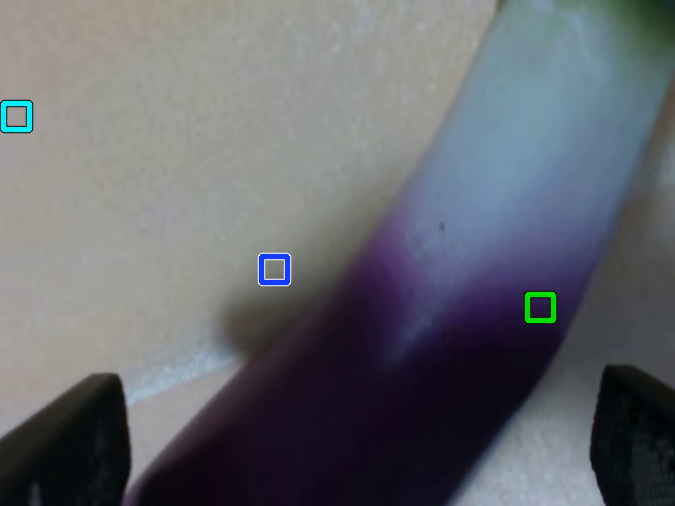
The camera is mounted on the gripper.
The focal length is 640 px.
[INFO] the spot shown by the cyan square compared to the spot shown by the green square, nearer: The spot shown by the green square.
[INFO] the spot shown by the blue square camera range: 6 inches.
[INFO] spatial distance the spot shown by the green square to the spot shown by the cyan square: 5 inches.
